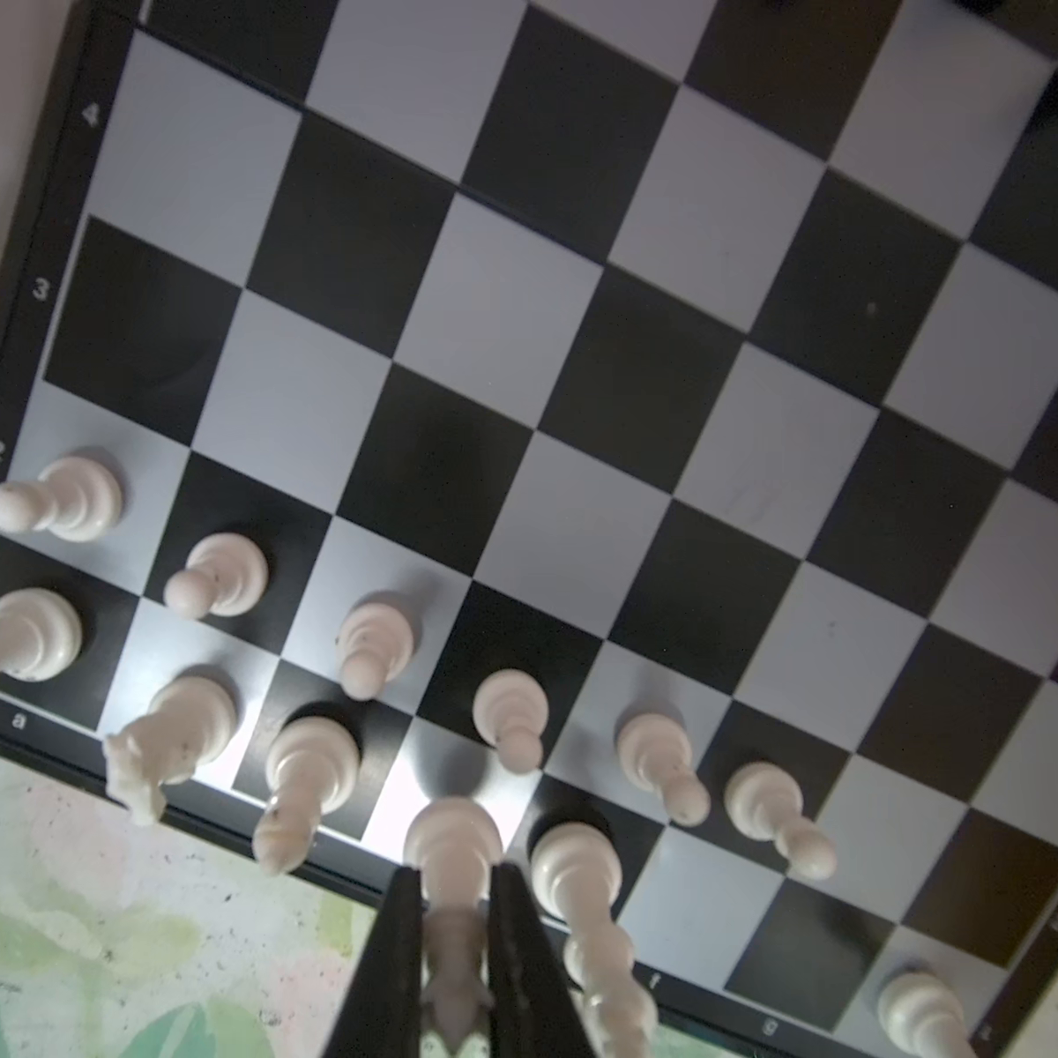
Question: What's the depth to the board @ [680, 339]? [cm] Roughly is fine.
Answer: 12

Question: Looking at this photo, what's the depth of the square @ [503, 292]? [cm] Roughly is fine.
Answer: 12

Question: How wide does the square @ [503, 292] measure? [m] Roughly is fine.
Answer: 0.03

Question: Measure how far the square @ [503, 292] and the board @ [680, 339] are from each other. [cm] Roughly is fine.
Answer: 4

